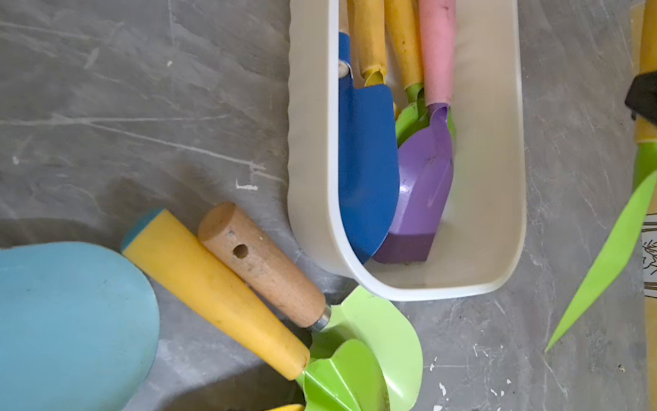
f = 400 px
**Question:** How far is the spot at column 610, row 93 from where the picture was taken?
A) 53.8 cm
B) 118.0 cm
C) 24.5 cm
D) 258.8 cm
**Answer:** A

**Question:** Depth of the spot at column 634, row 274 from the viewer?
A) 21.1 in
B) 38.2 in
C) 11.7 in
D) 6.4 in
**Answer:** A

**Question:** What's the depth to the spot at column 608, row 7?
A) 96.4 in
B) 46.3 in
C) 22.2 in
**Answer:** C

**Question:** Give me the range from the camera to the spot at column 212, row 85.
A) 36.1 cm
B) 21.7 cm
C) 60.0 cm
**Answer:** B

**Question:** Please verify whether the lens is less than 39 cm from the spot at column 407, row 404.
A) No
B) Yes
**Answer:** B

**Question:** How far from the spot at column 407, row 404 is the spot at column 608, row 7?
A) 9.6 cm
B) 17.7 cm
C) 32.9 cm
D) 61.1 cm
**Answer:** D

